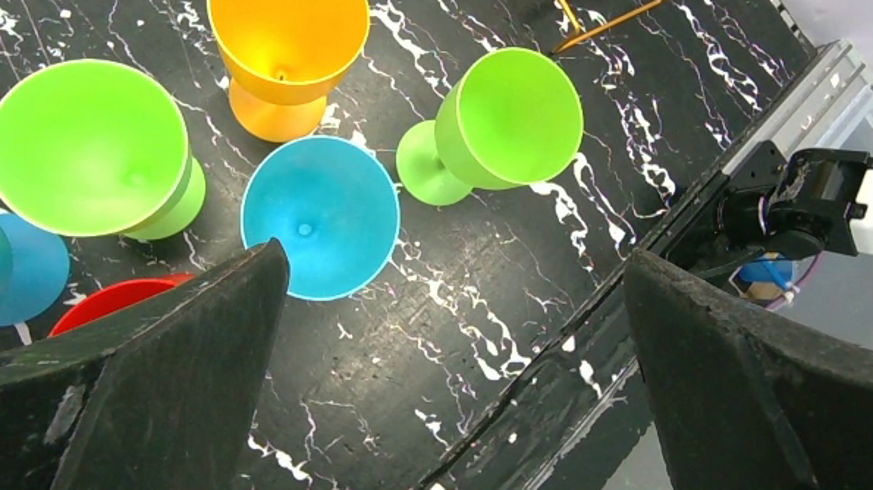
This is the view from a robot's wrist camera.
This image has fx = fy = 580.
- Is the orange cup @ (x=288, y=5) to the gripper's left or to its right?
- Left.
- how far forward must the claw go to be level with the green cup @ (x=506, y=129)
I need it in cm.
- ~21.0cm.
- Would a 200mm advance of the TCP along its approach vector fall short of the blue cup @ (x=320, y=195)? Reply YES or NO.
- NO.
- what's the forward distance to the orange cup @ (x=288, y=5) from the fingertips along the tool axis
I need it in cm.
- ~22.7cm.
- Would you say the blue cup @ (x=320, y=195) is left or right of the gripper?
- Left.
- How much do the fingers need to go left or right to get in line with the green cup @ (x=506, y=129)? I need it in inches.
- Right 1.3in.
